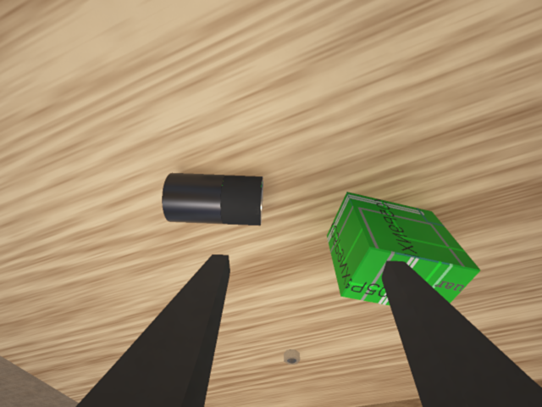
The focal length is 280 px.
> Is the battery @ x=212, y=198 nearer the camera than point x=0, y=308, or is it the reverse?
battery @ x=212, y=198
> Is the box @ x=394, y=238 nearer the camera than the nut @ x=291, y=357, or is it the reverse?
box
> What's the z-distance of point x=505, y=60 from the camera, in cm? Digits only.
15.2
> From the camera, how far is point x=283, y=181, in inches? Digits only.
7.7
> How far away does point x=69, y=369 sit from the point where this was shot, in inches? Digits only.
13.6
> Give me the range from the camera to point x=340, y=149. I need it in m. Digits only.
0.182
